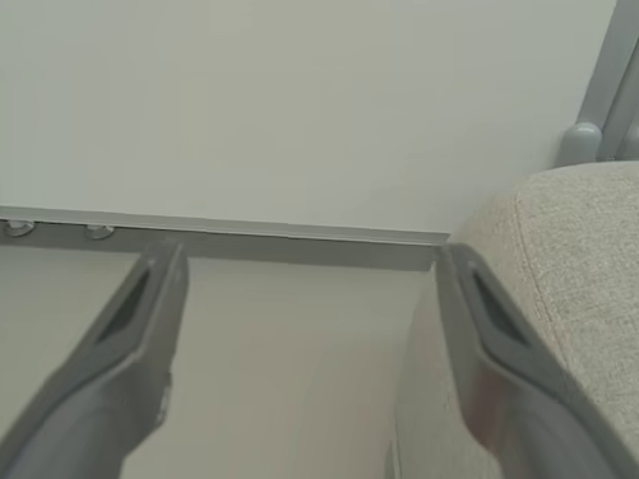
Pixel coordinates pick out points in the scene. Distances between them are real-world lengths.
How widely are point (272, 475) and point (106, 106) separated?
1.323 feet

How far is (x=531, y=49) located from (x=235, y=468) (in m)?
0.482

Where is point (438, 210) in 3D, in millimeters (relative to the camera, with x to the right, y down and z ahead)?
(136, -33, 723)

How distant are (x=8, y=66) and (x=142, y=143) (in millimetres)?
154

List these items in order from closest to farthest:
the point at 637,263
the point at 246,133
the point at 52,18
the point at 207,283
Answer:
1. the point at 637,263
2. the point at 52,18
3. the point at 246,133
4. the point at 207,283

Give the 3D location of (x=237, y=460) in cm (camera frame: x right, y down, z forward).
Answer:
(-7.5, 20.5, 58.6)

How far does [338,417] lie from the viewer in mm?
630

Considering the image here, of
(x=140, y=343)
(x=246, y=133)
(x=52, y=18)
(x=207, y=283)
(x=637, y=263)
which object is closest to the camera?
(x=140, y=343)

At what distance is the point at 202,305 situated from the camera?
73.3 centimetres

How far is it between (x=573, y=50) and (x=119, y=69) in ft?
1.460

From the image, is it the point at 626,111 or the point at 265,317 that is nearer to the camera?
the point at 626,111

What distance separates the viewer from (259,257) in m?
0.802

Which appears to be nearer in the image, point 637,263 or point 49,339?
point 637,263

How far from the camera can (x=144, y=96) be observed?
63.3 centimetres

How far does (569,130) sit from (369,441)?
0.374 m

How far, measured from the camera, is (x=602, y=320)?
0.292 m

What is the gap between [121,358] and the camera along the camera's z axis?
0.274ft

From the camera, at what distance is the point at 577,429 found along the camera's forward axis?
0.243 feet

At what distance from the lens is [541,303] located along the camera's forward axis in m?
0.314

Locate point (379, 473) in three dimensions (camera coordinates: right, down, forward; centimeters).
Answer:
(5.5, 21.5, 58.9)

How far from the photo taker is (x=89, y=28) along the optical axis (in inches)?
23.16

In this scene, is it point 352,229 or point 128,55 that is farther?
point 352,229

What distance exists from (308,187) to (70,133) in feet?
0.875
